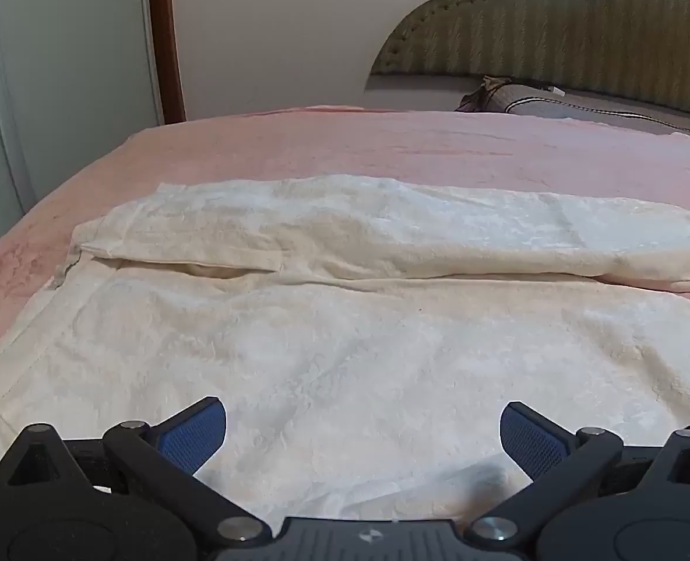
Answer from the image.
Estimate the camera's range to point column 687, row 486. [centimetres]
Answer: 5.5 cm
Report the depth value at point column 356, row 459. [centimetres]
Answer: 19.6 cm
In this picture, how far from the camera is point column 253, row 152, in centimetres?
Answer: 56.4 cm
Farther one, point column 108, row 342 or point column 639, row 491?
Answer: point column 108, row 342
